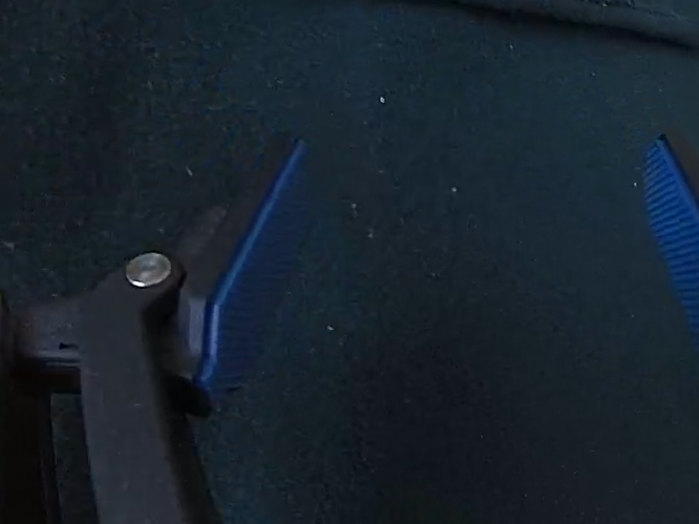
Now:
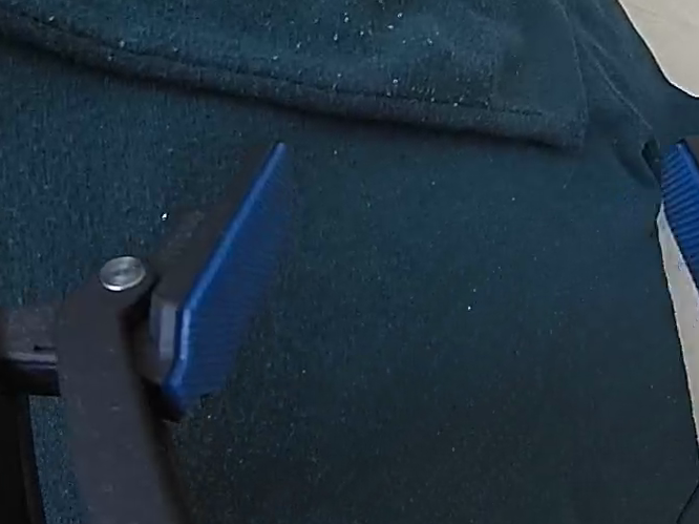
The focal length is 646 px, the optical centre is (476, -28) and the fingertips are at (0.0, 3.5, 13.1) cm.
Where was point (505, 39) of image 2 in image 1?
out of view
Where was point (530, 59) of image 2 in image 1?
out of view
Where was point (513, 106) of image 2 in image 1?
[651, 8]
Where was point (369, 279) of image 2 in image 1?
[541, 160]
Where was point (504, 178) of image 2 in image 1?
[649, 70]
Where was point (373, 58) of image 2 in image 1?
out of view
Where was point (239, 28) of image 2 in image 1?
out of view
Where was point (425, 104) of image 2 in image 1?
[580, 2]
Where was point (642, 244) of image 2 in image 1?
out of view
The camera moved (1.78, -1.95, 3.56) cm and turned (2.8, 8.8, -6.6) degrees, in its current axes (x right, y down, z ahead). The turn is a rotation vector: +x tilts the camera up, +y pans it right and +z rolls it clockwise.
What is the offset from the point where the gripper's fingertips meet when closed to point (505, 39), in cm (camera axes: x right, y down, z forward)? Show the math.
In image 1: out of view, so can't triangulate
Depth by eye ≈ 30.0 cm
Right of the camera = (x - centre x) * depth / focal length = (505 - 476) * 30.0 / 646 = 1.3 cm
Down from the camera = (y - centre y) * depth / focal length = (39 - (-28)) * 30.0 / 646 = 3.1 cm
Offset = (right, down, depth) - fingertips = (1.3, 3.1, 30.0) - (0.0, 3.5, 13.1) = (1.3, -0.4, 16.9) cm
Would closing now pinch that exact spot? no
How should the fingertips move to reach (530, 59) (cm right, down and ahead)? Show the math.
In image 1: out of view, so can't triangulate
Depth by eye ≈ 31.1 cm
Right of the camera = (x - centre x) * depth / focal length = (530 - 476) * 31.1 / 646 = 2.6 cm
Down from the camera = (y - centre y) * depth / focal length = (59 - (-28)) * 31.1 / 646 = 4.2 cm
Offset = (right, down, depth) - fingertips = (2.6, 4.2, 31.1) - (0.0, 3.5, 13.1) = (2.6, 0.7, 18.0) cm
Would closing now pinch that exact spot? no
